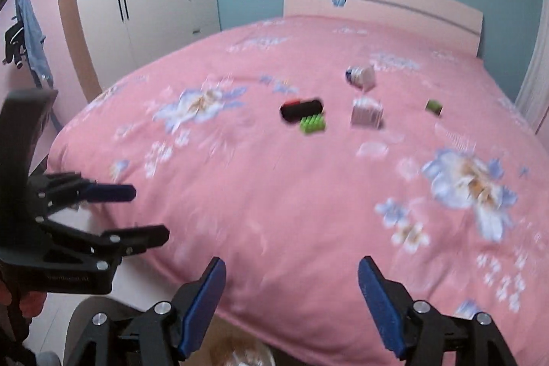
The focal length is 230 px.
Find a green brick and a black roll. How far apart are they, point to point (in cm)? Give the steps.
Green brick: pixel (313, 124), depth ≈ 40.4 cm
Black roll: pixel (301, 108), depth ≈ 42.7 cm
Difference in the image plane ≈ 4.5 cm
Depth difference = 42.7 − 40.4 = 2.3 cm
Total distance = √(difference in the image plane² + depth difference²) = √(4.5² + 2.3²) = 5.1 cm
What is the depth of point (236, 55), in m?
0.770
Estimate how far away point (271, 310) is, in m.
0.266
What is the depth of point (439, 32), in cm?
124.4
